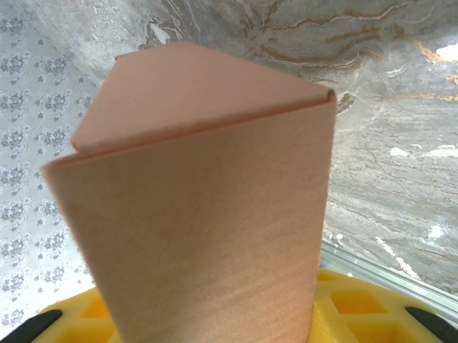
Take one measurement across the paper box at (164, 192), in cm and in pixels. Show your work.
Real size ≈ 4.8 cm
Edge pixels: (46, 179), (324, 211)
Size in the image = √((324 − 46)² + (211 − 179)²) = 280 px
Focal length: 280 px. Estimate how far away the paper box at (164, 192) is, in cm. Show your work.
Depth = focal length × real size / size in the image = 280 × 4.8 / 280 = 4.8 cm
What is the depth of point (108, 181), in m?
0.042
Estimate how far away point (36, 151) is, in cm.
66.0
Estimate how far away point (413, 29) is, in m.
0.086
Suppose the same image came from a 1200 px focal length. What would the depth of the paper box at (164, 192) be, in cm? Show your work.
Depth = focal length × real size / size in the image = 1200 × 4.8 / 280 = 20.6 cm
